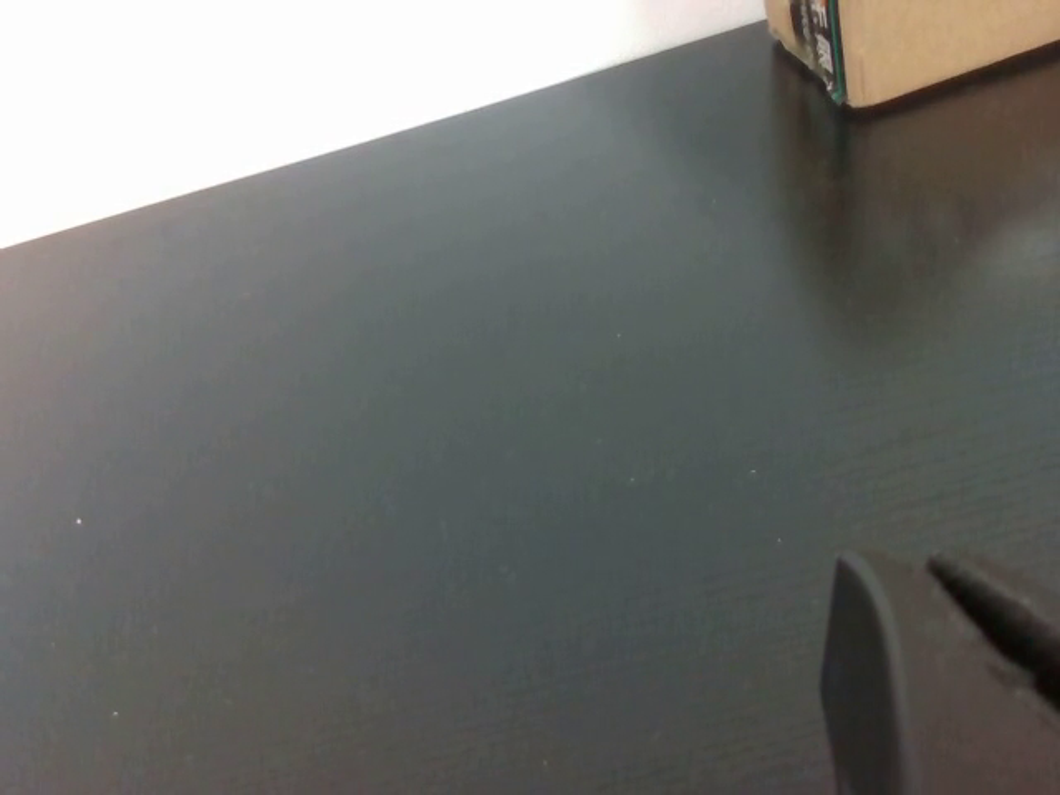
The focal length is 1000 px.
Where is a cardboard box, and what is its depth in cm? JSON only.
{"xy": [920, 40], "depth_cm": 42.3}
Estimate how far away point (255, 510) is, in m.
0.37
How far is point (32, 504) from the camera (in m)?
0.42
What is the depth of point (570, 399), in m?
0.36
